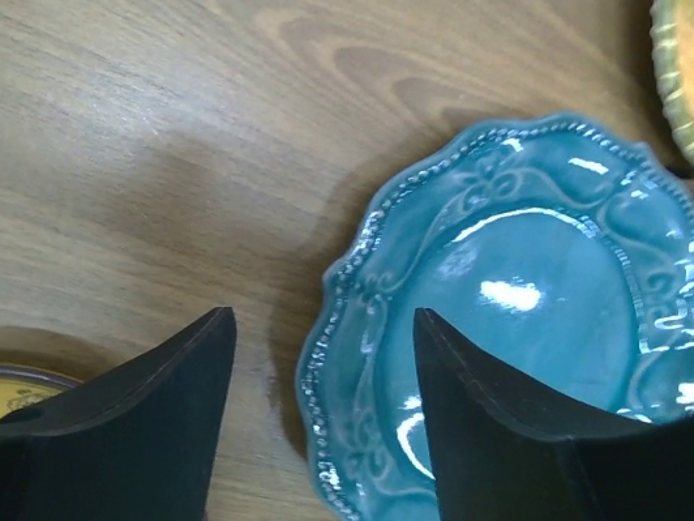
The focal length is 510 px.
Estimate how far the point at (411,252) lies from the point at (279,289) in the physical scene. Answer in cm.

5.3 centimetres

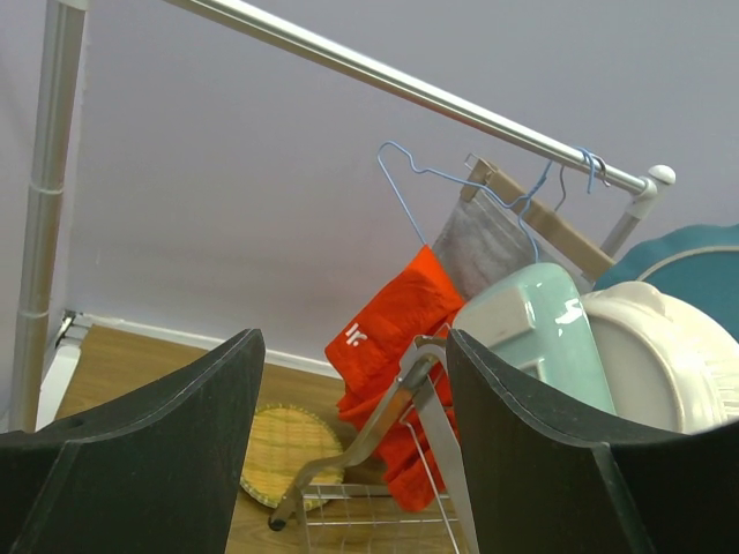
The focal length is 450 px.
Estimate how far the point at (694,376) lies from the point at (439,249) in the physical scene. Answer in cm.

39.9 centimetres

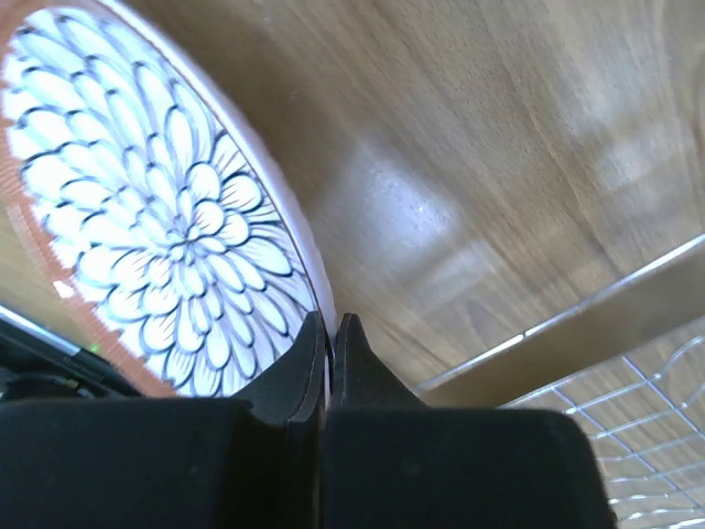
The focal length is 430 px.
Estimate how far the point at (420,250) lies from the point at (267,352) in the physical scene. Answer in cm.

10.2 centimetres

